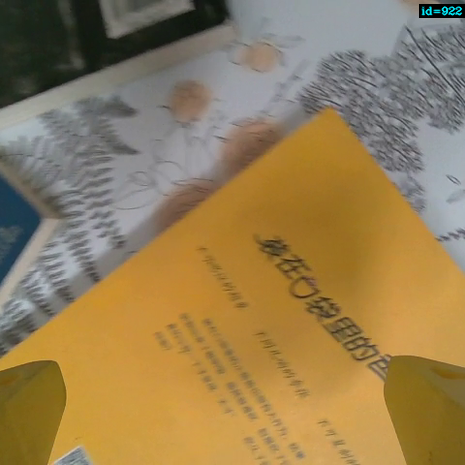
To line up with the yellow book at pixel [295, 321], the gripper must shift right.
